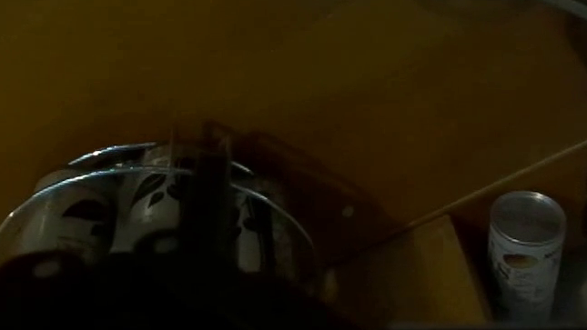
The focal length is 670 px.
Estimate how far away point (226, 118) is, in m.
0.347
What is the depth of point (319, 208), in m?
0.390
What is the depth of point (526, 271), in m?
0.368
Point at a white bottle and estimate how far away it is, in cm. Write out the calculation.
Pixel: (525, 255)
Edge pixels: (487, 253), (561, 259)
Size in the image = sqrt((561 - 487)**2 + (259 - 253)**2) = 74 px
Actual size ~ 3.9 cm
Depth = focal length * actual size / size in the image = 670 * 3.9 / 74 = 35.3 cm
